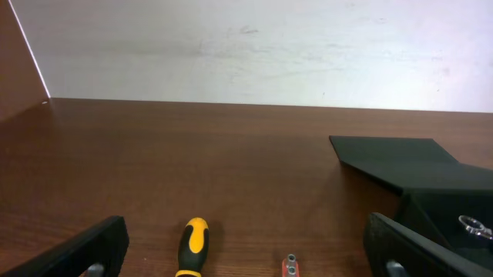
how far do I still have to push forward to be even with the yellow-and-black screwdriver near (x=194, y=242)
10.7 centimeters
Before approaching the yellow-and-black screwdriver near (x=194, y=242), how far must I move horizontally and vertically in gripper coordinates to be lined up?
Left: 5.2 centimeters and down: 13.0 centimeters
